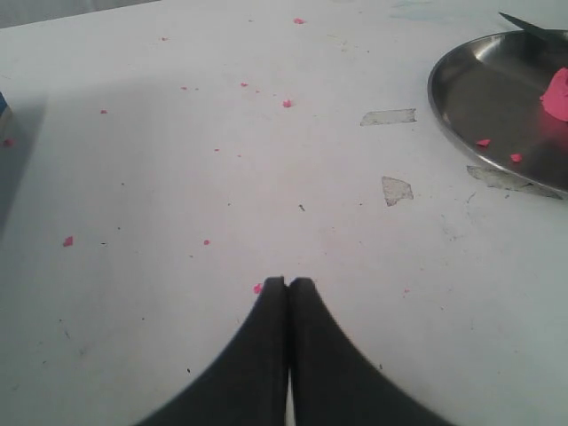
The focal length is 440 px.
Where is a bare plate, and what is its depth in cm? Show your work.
Pixel: (488, 84)
Edge pixels: (434, 112), (545, 112)
Apparent size = 545 - 434 = 111 px
Actual size ~ 9.8 cm
Distance from the camera = focal length * actual size / apparent size = 440 * 9.8 / 111 = 38.8 cm
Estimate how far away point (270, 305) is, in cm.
9.8
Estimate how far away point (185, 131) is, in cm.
39.1
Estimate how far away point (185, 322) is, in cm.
25.1
